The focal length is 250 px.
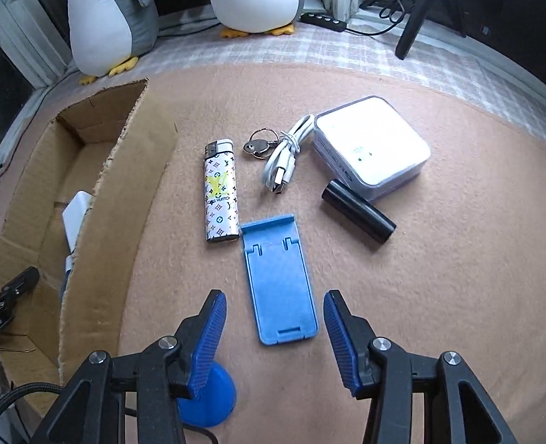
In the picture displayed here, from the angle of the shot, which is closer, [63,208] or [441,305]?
[441,305]

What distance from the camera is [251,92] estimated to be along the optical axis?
217mm

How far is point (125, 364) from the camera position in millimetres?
63

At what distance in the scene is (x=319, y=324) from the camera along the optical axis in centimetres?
13.9

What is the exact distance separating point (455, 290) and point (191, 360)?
16.7cm

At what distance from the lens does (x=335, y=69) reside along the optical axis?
0.718ft

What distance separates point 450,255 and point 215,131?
0.212 meters

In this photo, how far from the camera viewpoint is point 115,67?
29.2 cm

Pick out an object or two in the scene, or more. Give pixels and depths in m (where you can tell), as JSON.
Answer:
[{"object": "black cylinder", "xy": [359, 211], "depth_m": 0.147}, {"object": "patterned lighter", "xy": [219, 195], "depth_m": 0.166}, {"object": "flat blue phone stand", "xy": [279, 275], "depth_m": 0.149}, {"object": "key", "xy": [257, 147], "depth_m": 0.186}, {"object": "white USB cable", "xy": [282, 158]}, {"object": "box", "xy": [89, 211], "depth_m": 0.109}]

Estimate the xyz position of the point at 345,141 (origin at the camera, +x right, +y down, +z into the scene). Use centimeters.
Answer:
(4.8, -5.4, 15.4)

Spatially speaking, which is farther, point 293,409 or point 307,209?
point 307,209

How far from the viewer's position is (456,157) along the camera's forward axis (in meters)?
0.168

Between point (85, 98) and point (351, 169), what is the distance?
248 mm

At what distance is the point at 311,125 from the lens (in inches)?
6.86

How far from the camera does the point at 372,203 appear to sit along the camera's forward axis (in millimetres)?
162

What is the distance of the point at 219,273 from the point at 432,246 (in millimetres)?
148

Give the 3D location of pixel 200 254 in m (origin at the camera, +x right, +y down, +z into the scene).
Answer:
(-0.050, 0.022, 0.164)

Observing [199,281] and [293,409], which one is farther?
[199,281]
